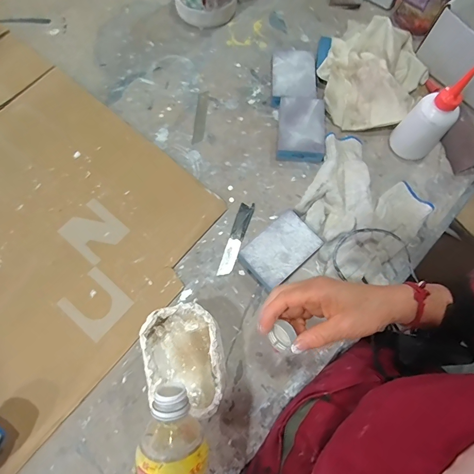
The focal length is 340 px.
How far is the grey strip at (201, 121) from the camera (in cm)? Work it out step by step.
Edge pixels: (204, 91), (197, 143)
Physical size ≈ 8.3 cm
Size in the image = √((204 - 197)² + (143 - 91)²) = 52 px
Distance = focal length · physical size / size in the image = 340 · 8.3 / 52 = 54.3 cm
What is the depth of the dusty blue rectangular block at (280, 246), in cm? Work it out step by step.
Edge pixels: (252, 275), (306, 224)
Physical size ≈ 10.3 cm
Size in the image = √((306 - 252)² + (275 - 224)²) = 74 px
Distance = focal length · physical size / size in the image = 340 · 10.3 / 74 = 47.3 cm
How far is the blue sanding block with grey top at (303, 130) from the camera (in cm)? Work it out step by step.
Edge pixels: (300, 97), (300, 161)
Physical size ≈ 10.1 cm
Size in the image = 161 - 97 = 64 px
Distance = focal length · physical size / size in the image = 340 · 10.1 / 64 = 53.7 cm
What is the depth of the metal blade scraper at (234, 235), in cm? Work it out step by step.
Edge pixels: (247, 205), (222, 275)
Physical size ≈ 10.7 cm
Size in the image = √((247 - 222)² + (275 - 205)²) = 74 px
Distance = focal length · physical size / size in the image = 340 · 10.7 / 74 = 49.2 cm
